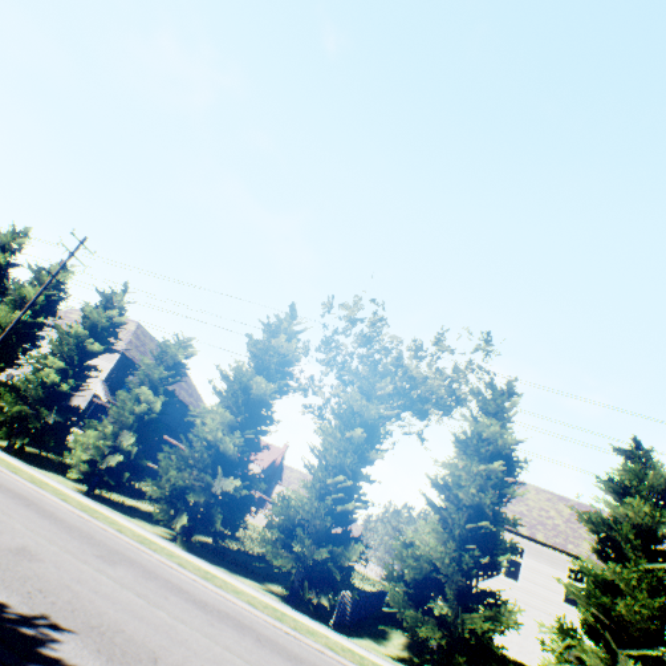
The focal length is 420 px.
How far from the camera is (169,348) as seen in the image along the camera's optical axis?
22102 mm

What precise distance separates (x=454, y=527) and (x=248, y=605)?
808 centimetres

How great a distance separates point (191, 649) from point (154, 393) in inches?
629

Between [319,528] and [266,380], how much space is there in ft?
24.4

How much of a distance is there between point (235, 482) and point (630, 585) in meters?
14.6

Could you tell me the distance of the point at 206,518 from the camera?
17902 mm

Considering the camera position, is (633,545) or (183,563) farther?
(633,545)

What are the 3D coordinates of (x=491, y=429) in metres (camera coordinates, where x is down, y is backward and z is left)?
(4.00, -17.44, -6.44)

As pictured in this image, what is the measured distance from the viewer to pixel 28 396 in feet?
72.1

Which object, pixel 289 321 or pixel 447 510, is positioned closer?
pixel 447 510

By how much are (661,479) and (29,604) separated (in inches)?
761

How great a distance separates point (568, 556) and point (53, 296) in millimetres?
34632

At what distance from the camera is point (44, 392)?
2231cm

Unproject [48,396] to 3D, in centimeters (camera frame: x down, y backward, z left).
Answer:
(348, -2242, 1534)

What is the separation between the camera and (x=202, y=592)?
38.9 ft

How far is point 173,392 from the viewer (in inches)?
880

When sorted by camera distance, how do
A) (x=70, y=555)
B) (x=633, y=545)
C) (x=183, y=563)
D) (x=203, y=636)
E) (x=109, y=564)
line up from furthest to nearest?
1. (x=633, y=545)
2. (x=183, y=563)
3. (x=109, y=564)
4. (x=70, y=555)
5. (x=203, y=636)

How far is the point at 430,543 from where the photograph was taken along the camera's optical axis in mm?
15688

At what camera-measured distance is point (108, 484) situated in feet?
64.0

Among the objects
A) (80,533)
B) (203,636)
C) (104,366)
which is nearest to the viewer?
(203,636)

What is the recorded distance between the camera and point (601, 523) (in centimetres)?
1580

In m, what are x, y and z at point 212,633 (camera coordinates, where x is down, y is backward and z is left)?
(6.37, -8.79, 2.55)

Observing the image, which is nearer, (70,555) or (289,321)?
(70,555)
